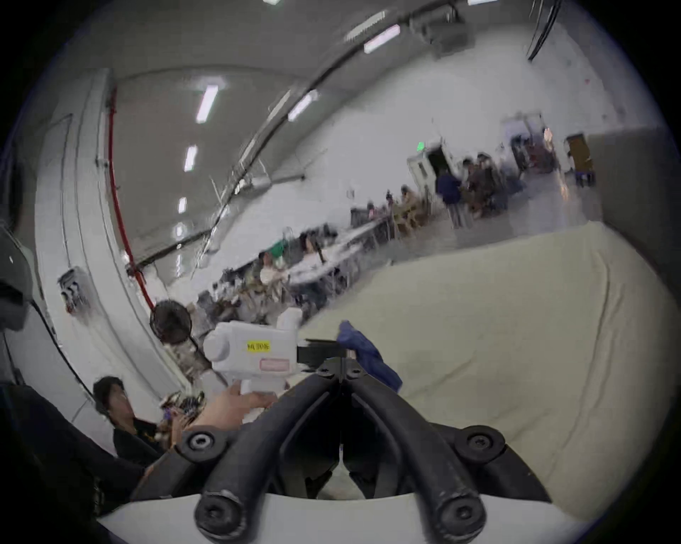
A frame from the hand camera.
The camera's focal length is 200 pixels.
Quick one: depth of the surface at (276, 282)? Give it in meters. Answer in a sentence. Relative to the camera, the surface at (276, 282) sits at a depth of 2.876 meters.
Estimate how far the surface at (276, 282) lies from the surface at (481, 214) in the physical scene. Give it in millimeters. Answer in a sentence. The straight-line distance between the surface at (481, 214) and the surface at (276, 282) is 4239 millimeters.
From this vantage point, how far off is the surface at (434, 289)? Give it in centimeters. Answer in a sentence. The z-distance from the camera to the surface at (434, 289) is 105.9 centimeters.
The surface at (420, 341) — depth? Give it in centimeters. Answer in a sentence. From where the picture was taken, the surface at (420, 341) is about 72.3 centimeters away.
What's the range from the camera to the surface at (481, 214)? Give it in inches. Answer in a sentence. From the viewpoint of this photo, the surface at (481, 214) is 137.7 inches away.
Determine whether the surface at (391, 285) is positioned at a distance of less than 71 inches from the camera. Yep.
